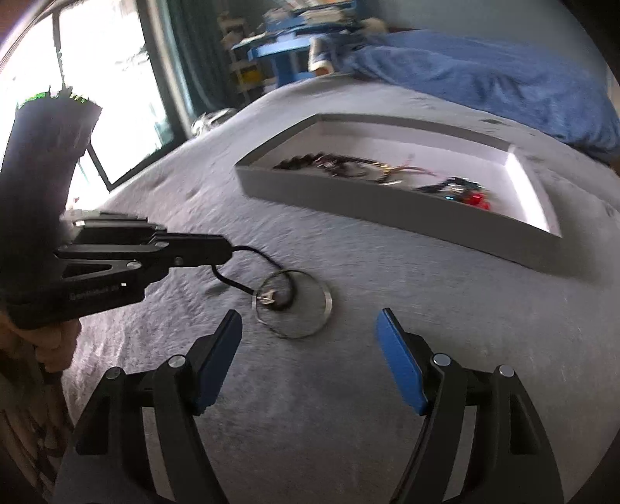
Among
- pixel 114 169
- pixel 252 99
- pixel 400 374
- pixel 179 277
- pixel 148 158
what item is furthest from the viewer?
pixel 252 99

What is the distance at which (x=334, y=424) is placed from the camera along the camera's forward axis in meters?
0.090

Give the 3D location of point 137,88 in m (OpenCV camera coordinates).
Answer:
(-1.356, -1.332, 1.187)

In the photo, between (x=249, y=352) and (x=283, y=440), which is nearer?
(x=283, y=440)

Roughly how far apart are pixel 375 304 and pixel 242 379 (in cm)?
8.6

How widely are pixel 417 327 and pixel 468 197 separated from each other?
0.429ft

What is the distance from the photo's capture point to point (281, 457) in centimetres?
8.0

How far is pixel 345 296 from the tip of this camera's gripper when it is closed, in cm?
2.8

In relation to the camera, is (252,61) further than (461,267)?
Yes

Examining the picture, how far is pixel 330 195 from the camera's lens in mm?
183

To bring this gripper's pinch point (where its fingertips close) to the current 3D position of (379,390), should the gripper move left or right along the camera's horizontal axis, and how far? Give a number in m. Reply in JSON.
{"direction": "right", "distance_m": 0.034}

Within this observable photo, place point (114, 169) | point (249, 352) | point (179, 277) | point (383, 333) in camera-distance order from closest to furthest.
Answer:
point (383, 333), point (249, 352), point (179, 277), point (114, 169)

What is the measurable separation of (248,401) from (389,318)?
0.081 m

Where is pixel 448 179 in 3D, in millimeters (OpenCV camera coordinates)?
(136, -72, 193)

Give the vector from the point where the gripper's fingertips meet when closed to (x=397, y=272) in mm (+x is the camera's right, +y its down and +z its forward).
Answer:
(57, -25, 17)

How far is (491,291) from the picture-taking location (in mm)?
122

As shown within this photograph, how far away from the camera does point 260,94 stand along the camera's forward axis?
1.808 meters

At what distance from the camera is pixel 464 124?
0.351m

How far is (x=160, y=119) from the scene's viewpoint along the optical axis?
150.6 centimetres

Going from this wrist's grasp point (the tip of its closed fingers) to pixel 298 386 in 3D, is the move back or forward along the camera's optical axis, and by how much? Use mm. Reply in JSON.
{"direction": "back", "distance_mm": 23}

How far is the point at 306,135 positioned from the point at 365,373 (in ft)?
1.002

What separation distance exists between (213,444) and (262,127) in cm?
47.5

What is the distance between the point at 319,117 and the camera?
31.8 cm

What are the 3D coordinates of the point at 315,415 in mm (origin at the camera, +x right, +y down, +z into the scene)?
(4, 76, 94)

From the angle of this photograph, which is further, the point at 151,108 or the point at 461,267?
the point at 151,108

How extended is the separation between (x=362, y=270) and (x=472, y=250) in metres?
0.088

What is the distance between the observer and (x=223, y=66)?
1.458 metres
